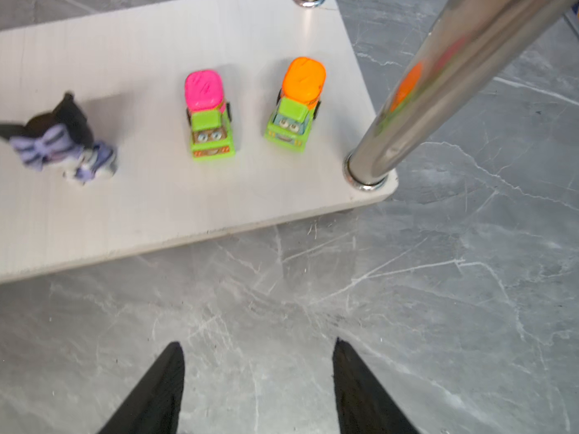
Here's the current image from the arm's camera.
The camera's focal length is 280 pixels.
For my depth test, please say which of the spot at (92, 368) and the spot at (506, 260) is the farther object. the spot at (506, 260)
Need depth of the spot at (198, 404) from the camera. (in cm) 21.6cm
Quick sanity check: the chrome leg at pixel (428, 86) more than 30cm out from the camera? no
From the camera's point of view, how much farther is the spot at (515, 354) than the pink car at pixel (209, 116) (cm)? 8.3cm
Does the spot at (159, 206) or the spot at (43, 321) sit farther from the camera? the spot at (43, 321)
